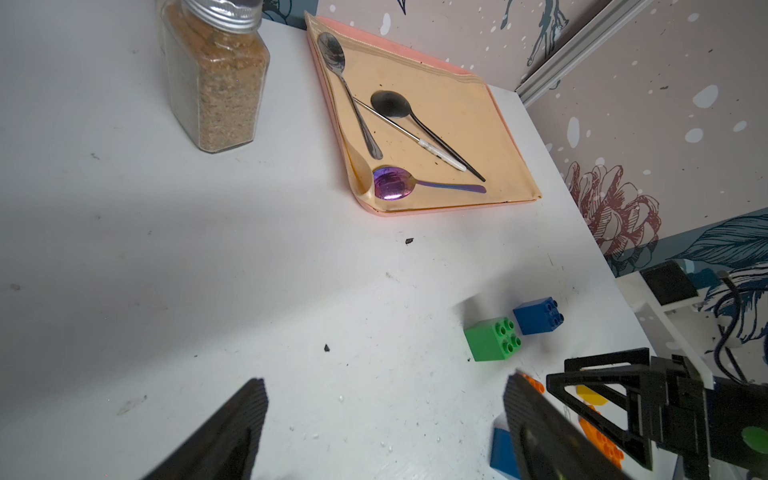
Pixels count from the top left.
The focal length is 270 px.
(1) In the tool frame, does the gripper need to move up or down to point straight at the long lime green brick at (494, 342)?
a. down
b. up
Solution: a.
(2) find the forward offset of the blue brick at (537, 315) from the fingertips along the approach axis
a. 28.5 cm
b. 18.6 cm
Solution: b.
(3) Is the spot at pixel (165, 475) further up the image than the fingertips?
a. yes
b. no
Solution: b.
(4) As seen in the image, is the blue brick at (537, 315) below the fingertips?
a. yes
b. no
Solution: b.
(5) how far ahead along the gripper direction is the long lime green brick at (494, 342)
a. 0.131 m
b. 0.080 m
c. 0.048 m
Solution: a.
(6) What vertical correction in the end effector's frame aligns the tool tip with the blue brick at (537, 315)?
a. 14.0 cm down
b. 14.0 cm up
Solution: a.
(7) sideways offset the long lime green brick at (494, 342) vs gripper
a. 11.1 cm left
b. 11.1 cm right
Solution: b.
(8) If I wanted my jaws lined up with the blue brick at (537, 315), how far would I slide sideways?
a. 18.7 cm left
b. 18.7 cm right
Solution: b.
